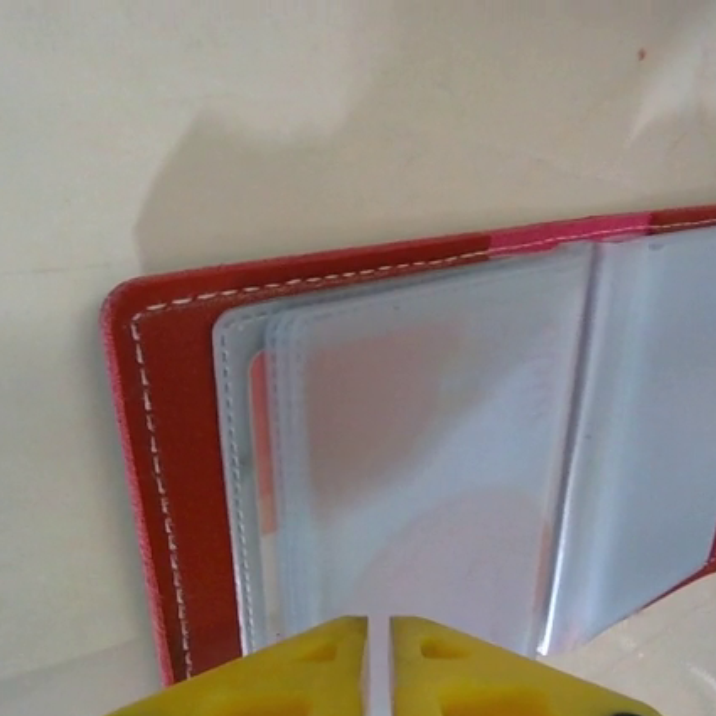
In order to align with the open card holder at column 165, row 422, should the arm translate left or right?

left

What vertical jog, in the end effector's frame, puts the fingertips in line with the open card holder at column 165, row 422?

up by 3.4cm

please estimate depth for the open card holder at column 165, row 422

8.2cm

